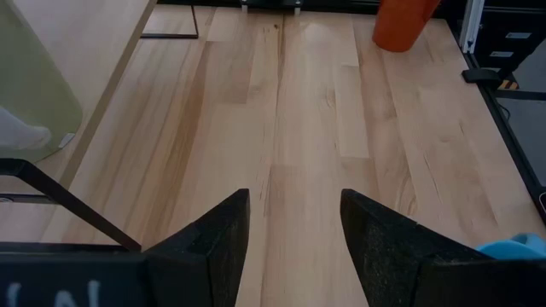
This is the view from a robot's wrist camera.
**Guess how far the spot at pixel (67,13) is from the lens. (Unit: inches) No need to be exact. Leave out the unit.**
12

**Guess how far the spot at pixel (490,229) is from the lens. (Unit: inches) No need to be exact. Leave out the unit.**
13

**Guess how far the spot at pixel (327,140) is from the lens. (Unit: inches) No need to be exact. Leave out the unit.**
15

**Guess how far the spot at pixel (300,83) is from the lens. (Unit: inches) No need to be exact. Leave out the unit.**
18

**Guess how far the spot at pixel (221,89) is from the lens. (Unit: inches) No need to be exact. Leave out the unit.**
17

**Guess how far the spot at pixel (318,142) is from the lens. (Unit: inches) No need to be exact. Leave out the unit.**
15

